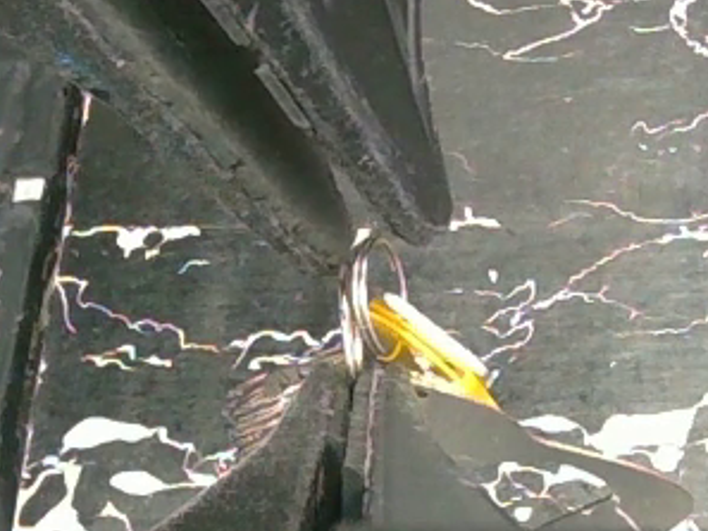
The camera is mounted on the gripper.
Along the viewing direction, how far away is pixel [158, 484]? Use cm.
30.1 cm
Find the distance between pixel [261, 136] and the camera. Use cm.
14.3 cm
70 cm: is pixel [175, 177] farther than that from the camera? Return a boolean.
False
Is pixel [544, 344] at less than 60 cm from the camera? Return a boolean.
True
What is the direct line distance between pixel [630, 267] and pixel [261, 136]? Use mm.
195 mm
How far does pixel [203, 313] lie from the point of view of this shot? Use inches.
12.7 in
